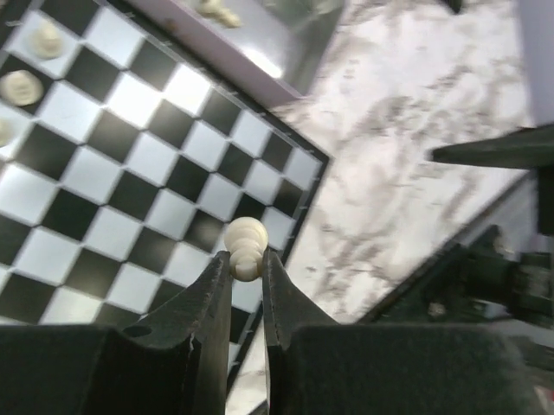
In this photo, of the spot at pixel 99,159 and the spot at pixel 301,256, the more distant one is the spot at pixel 301,256.
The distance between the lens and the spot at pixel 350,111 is 418 millimeters.
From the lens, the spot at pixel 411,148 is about 480 millimeters away.
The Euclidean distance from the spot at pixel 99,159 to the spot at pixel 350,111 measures 268 millimeters.
